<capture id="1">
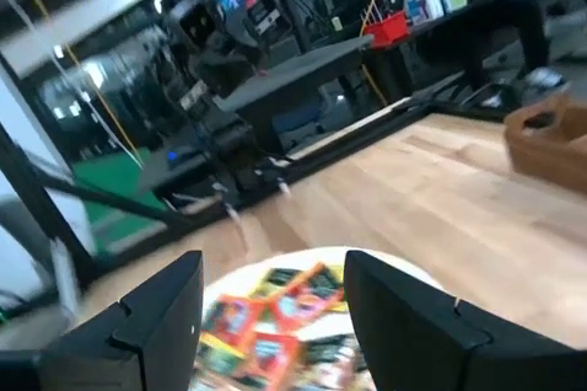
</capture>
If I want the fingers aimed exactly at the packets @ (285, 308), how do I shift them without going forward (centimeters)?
I'd say 3.6 centimeters to the right and 18.8 centimeters down.
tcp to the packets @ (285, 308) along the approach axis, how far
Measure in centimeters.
About 24.2 centimeters.
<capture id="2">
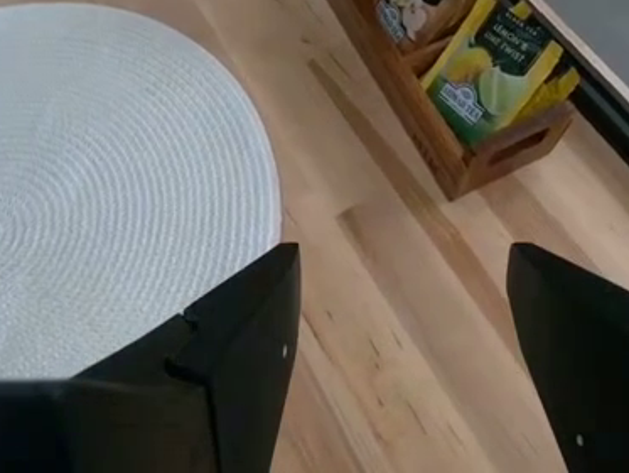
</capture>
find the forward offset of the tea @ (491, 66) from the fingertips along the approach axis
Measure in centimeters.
It's 22.5 centimeters.
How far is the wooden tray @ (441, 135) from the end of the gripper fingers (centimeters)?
About 22.0 centimeters.
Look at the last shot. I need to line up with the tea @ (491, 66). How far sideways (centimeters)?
Something like 6.6 centimeters to the right.
